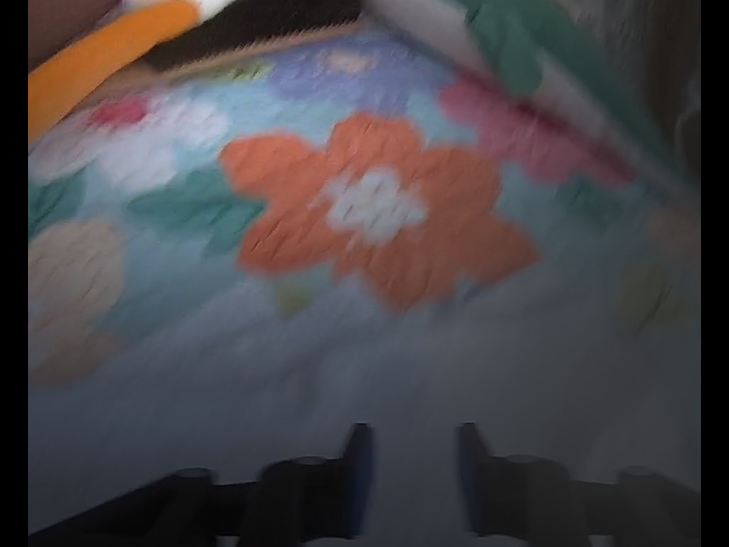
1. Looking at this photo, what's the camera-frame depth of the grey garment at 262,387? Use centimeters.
21.7 cm
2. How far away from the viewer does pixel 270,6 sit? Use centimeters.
38.1 cm
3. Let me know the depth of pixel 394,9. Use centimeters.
41.0 cm
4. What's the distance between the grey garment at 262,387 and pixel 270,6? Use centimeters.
30.8 cm
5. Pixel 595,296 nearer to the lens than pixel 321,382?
no
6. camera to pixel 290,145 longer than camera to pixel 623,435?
yes
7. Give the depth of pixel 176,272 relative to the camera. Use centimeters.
26.6 cm
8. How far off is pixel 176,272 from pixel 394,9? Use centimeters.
29.0 cm
